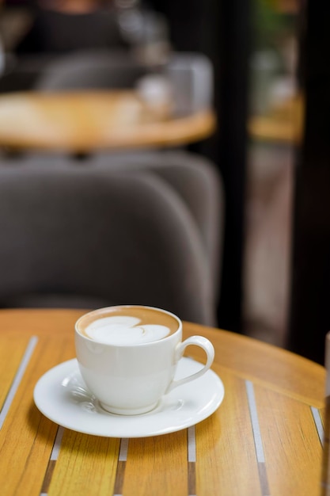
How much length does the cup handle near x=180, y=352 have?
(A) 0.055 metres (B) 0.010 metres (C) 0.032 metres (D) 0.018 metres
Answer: A
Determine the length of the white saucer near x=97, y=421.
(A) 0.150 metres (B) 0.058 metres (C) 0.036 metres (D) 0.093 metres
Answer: A
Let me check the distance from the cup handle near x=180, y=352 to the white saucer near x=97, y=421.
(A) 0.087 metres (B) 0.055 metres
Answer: A
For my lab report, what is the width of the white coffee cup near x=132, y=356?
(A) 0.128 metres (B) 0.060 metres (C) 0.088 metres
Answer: C
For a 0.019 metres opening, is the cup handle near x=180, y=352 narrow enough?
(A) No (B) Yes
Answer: A
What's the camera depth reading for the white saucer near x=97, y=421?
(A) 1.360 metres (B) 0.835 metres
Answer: B
